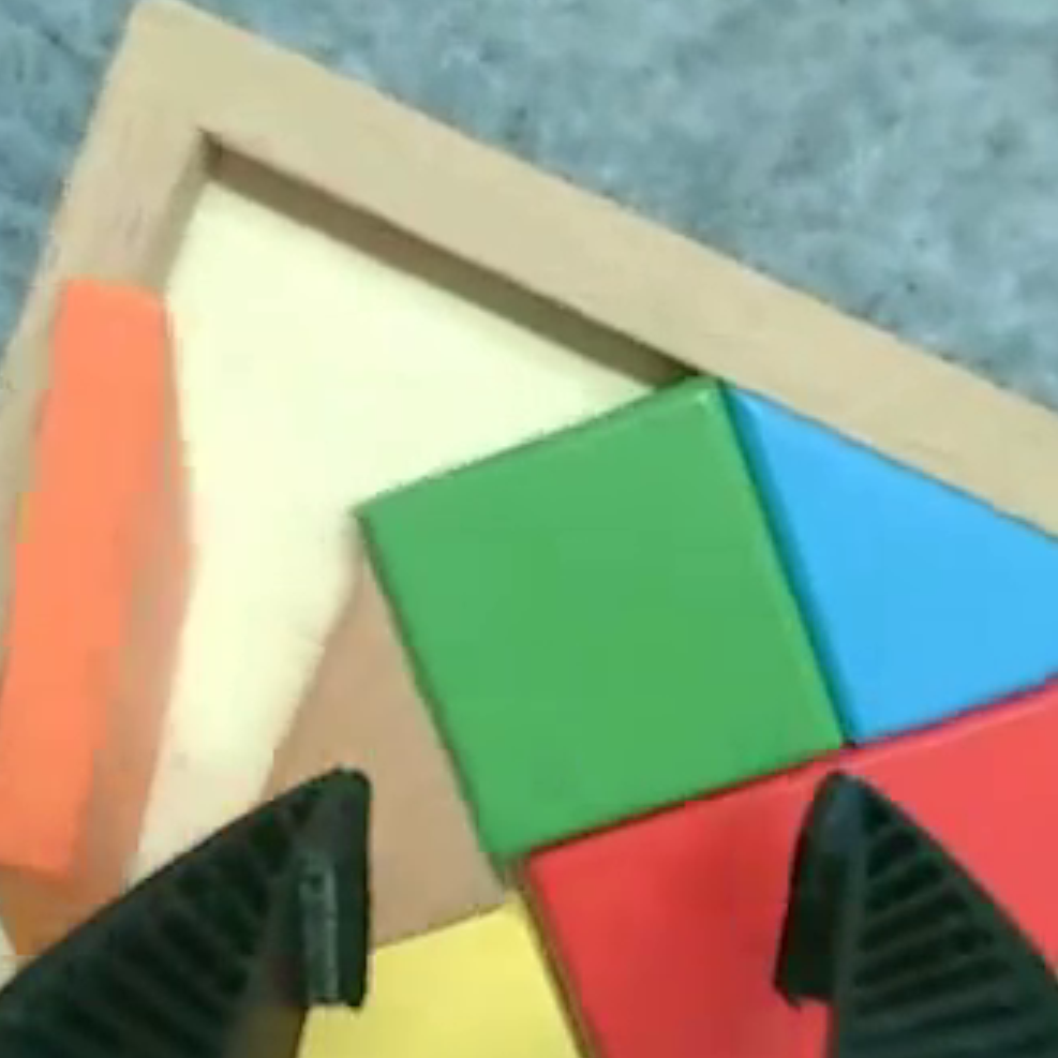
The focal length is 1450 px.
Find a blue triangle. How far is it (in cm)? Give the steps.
Location: (947, 606)
Edge pixels: (856, 742), (973, 498)
Span in pixels = sqrt((973 - 856)^2 + (742 - 498)^2) = 271 px
Real span ≈ 2.4 cm
Depth = focal length * real span / span in pixels = 1450 * 2.4 / 271 = 12.8 cm
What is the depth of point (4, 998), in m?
0.094
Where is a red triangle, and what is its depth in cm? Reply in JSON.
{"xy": [660, 911], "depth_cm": 13.5}
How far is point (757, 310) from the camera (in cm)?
12.8
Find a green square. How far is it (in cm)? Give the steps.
Location: (590, 590)
Edge pixels: (534, 444), (664, 803)
Span in pixels = sqrt((664 - 534)^2 + (803 - 444)^2) = 382 px
Real span ≈ 3.5 cm
Depth = focal length * real span / span in pixels = 1450 * 3.5 / 382 = 13.3 cm
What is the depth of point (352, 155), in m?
0.128
